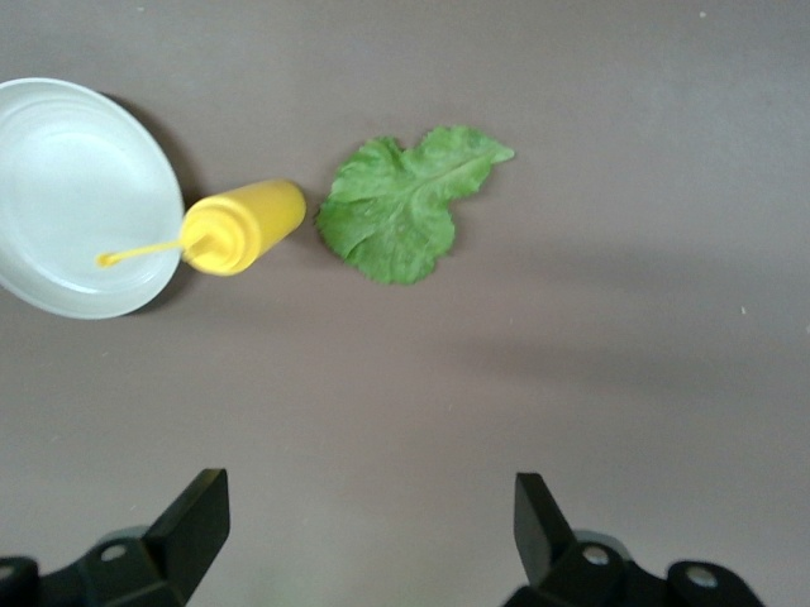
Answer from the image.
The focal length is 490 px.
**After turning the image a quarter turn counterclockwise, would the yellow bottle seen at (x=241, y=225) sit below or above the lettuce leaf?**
below

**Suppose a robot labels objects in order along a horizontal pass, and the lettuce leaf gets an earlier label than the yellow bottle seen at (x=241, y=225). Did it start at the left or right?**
right

